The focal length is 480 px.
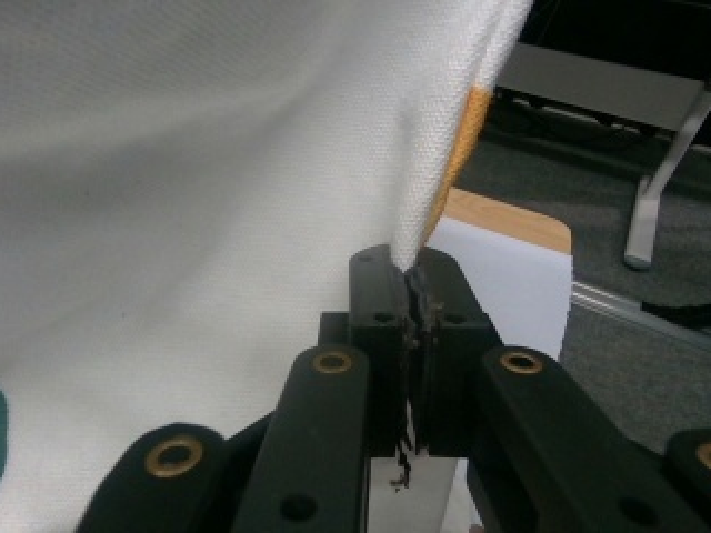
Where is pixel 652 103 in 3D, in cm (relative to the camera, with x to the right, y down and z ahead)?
(90.3, -49.8, 147.0)

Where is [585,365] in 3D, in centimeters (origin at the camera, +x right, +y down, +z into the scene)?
(52.2, 22.5, 110.0)

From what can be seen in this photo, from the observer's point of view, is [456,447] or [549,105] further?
[549,105]

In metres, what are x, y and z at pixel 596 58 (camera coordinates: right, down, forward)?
(0.755, -0.652, 1.511)

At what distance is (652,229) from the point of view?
142.1cm

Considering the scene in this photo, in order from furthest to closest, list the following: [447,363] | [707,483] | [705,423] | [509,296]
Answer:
[705,423] > [509,296] > [447,363] > [707,483]

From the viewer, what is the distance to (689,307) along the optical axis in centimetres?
119.9

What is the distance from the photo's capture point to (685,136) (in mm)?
1412

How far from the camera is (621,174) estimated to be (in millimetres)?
1712

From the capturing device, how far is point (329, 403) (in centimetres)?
6.2

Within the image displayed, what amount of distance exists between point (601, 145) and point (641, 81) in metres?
0.400

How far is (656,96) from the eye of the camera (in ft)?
4.760

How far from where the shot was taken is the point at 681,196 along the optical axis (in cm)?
163.2

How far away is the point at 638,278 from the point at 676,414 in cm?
41.8

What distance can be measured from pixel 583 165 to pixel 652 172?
229 millimetres

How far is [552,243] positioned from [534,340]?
0.147 m

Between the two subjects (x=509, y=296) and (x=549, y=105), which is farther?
(x=549, y=105)

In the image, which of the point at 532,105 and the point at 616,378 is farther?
the point at 532,105

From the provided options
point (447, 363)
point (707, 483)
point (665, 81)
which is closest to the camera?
point (707, 483)

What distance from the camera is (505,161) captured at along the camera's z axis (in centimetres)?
173.8

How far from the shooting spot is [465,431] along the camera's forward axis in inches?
3.10

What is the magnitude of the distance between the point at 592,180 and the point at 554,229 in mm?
1382

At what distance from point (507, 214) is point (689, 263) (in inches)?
47.59
